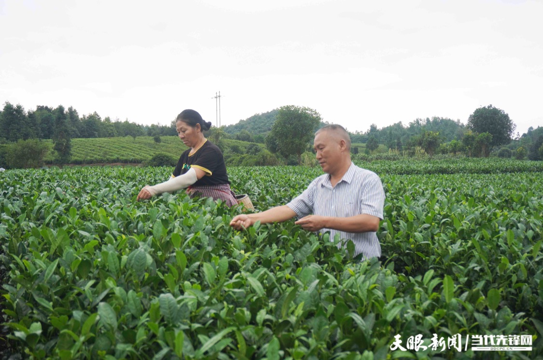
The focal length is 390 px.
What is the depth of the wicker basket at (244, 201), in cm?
437.1
